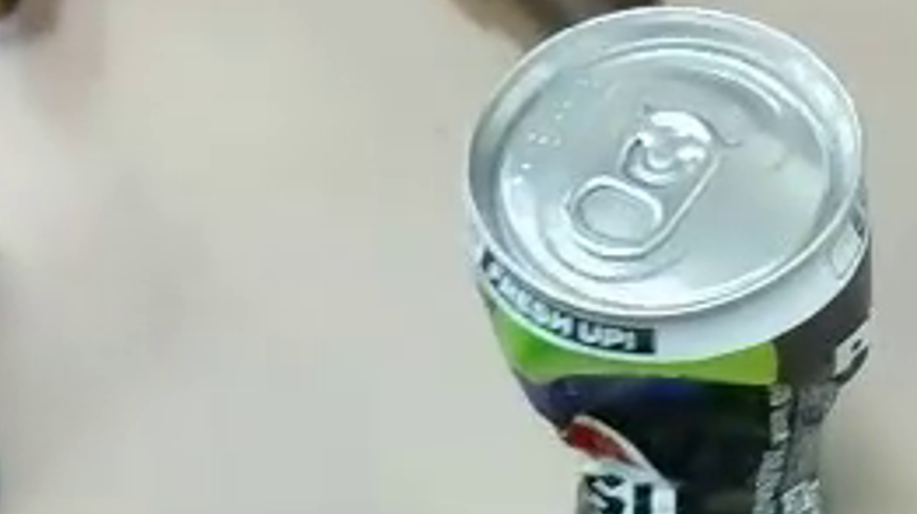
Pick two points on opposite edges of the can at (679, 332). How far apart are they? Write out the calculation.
Real size ≈ 4.9 cm
Edges: (503, 346), (866, 318)
Size in pixels = √((866 - 503)² + (346 - 318)²) = 364 px
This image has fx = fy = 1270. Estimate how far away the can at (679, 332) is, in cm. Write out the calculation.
Distance from the camera = focal length · real size / size in pixels = 1270 · 4.9 / 364 = 17.1 cm
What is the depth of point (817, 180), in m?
0.161
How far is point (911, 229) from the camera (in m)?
0.298
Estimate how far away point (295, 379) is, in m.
0.315
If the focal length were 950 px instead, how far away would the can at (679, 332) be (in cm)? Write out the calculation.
Distance from the camera = focal length · real size / size in pixels = 950 · 4.9 / 364 = 12.8 cm
